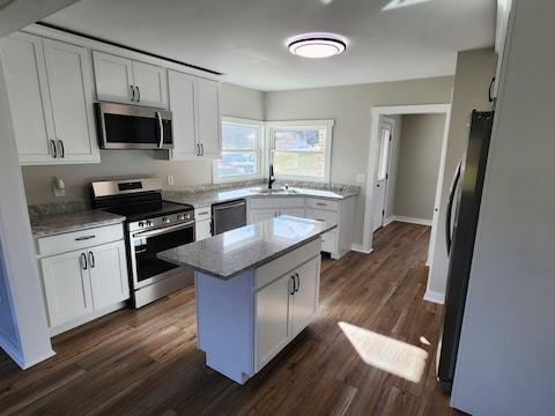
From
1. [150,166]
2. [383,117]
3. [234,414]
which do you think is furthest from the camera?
[383,117]

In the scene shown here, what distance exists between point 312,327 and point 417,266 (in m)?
2.11

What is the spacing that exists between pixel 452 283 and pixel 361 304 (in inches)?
54.4

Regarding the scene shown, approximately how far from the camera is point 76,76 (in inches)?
103

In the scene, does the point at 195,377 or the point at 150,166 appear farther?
the point at 150,166

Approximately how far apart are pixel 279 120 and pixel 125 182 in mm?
2617

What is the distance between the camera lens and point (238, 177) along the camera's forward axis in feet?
15.6

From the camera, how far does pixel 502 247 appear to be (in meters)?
1.51

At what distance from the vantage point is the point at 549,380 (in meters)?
1.50

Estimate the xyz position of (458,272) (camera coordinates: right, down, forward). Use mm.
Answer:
(1072, 380, 1777)

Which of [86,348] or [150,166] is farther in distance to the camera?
[150,166]

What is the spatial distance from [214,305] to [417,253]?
3.58 m

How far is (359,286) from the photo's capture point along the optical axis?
348 cm

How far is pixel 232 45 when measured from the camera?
2.71m

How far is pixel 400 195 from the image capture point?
6.46m

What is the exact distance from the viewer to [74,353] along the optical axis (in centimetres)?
235

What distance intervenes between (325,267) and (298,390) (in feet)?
6.94

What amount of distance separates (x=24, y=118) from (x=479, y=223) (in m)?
3.15

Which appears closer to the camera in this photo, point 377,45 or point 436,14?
point 436,14

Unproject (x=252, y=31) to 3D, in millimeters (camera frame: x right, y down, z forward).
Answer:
(-189, -1358, 2360)

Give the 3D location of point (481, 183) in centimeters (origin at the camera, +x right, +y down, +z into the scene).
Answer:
(110, -13, 161)

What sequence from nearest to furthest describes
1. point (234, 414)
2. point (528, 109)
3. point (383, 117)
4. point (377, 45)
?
point (528, 109) < point (234, 414) < point (377, 45) < point (383, 117)

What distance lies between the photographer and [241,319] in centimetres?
191
